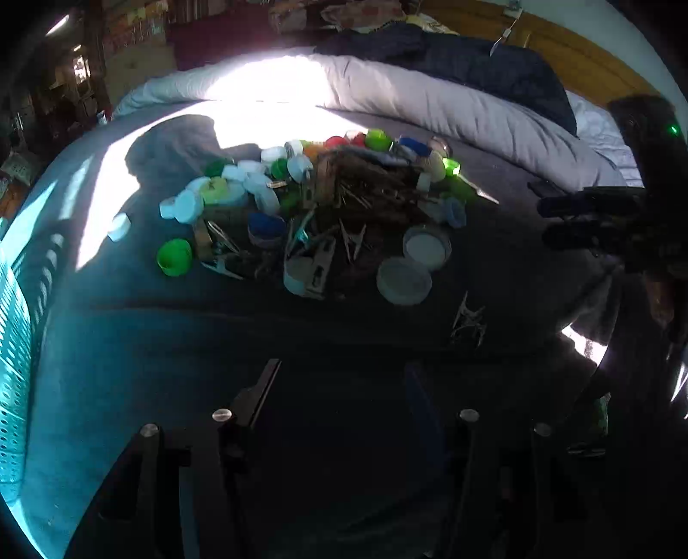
### For this image, determine the depth of the point at x=219, y=172. Give it in centimetres.
About 24.9 cm from the camera.

### Would you say the point at x=480, y=313 is behind the point at x=250, y=358, depth-wise, from the camera's view? Write 1 for yes and 0 for no.
1

### in the picture how much farther away the point at x=231, y=95 is than the point at x=268, y=357
Give it in centimetres.
It's 31.5 cm deeper.

### How far away from the viewer does the point at x=486, y=357 sit (centimetres)?
The camera is 15.5 cm from the point at x=486, y=357.

### How far away from the viewer does the point at x=166, y=190 sit (centimetres)?
Around 24.3 cm.

